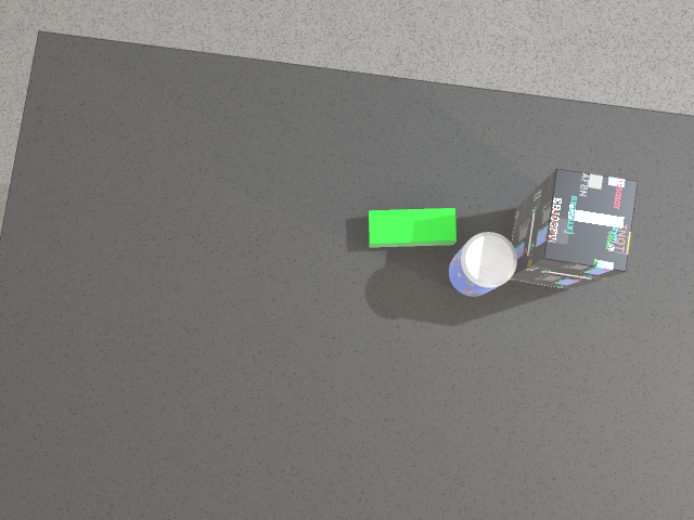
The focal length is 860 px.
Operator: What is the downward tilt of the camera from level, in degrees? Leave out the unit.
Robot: 84
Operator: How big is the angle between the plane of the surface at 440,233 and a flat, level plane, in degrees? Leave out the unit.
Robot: 0
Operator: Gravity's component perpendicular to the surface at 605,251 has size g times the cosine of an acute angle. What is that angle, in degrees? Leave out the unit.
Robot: 0
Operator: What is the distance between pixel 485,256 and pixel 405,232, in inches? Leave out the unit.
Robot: 5
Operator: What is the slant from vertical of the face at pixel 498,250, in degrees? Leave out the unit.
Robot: 90
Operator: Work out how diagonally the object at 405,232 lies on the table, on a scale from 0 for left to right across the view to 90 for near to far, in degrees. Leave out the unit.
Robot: 2
